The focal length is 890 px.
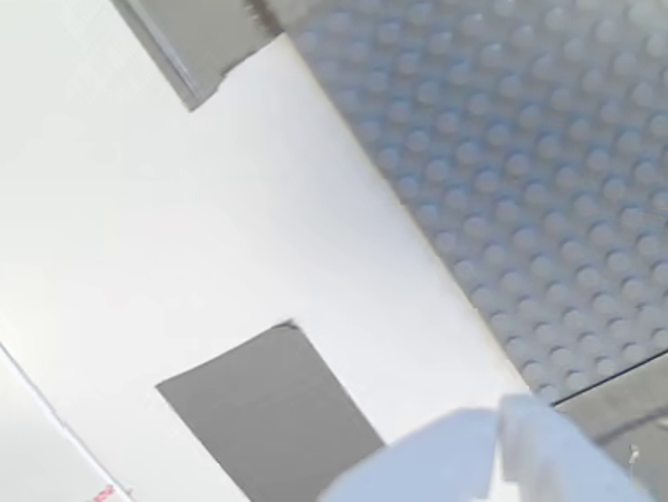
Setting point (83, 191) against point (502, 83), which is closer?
point (502, 83)

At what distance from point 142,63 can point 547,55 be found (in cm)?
9.6

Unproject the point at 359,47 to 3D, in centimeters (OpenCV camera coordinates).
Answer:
(0.5, -4.5, 19.1)

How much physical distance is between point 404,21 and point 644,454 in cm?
12.8

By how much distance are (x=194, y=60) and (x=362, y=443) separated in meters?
0.112

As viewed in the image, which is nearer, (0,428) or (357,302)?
(357,302)

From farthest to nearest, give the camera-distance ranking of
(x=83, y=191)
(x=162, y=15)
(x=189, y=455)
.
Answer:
1. (x=189, y=455)
2. (x=83, y=191)
3. (x=162, y=15)

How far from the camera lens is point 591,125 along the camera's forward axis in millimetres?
186

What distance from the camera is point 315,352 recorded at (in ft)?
0.753

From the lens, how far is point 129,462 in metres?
0.264

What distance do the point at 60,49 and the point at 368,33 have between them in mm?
81

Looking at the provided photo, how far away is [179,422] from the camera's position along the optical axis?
9.90 inches

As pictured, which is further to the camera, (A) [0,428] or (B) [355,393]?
(A) [0,428]

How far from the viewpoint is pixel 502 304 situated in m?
0.210

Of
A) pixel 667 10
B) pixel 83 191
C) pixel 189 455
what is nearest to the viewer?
pixel 667 10

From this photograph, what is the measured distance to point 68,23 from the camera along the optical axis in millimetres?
206

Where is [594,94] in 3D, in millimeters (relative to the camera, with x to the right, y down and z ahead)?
(56, -34, 183)

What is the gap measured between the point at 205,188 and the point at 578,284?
0.306ft

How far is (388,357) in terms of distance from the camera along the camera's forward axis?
0.738ft

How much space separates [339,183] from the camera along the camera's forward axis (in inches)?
8.19

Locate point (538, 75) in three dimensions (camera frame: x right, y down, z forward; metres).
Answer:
(0.043, -0.038, 0.183)

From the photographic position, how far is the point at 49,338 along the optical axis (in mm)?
251

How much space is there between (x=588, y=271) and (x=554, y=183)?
0.023 metres
